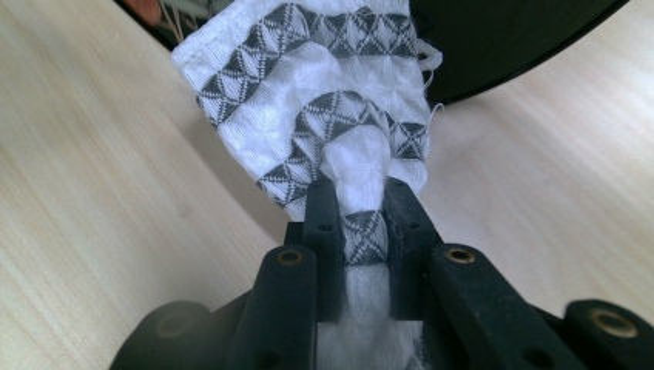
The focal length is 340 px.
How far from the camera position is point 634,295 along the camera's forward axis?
0.141 m

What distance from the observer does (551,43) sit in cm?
13.0

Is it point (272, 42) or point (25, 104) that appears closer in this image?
point (272, 42)

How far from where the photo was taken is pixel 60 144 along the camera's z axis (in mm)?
150

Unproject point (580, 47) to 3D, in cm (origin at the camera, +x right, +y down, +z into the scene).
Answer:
(13.5, -7.3, 17.6)

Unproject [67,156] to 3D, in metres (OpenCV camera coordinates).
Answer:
(-0.116, -0.013, 0.149)

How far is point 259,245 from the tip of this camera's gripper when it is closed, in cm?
5.0

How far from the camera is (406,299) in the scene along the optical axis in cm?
7.7

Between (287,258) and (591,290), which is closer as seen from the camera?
(287,258)

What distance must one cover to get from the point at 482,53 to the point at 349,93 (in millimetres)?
75

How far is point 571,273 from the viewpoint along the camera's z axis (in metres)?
0.143

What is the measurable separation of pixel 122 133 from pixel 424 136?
133mm

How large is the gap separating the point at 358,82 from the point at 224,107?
0.041 meters

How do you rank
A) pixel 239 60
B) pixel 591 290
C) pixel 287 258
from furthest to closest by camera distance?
pixel 591 290
pixel 239 60
pixel 287 258

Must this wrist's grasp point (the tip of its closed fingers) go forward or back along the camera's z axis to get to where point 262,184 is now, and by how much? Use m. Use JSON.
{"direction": "back", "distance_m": 0.017}

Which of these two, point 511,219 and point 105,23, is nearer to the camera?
point 511,219

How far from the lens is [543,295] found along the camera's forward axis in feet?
0.457

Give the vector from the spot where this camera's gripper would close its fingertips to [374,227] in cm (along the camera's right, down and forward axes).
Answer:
(0.3, 0.4, -2.8)

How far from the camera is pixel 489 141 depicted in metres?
0.159

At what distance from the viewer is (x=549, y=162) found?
0.515ft

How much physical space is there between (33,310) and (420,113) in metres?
0.163

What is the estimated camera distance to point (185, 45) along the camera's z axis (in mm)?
93

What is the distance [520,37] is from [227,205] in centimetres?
13.6

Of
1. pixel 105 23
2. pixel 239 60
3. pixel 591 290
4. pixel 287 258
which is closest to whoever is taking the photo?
pixel 287 258

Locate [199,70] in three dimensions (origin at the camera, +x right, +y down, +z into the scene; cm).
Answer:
(-3.5, -3.2, 9.3)

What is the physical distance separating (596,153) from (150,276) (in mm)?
209

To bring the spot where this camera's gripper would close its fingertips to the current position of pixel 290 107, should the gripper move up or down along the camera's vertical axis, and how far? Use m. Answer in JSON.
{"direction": "up", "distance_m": 0.028}
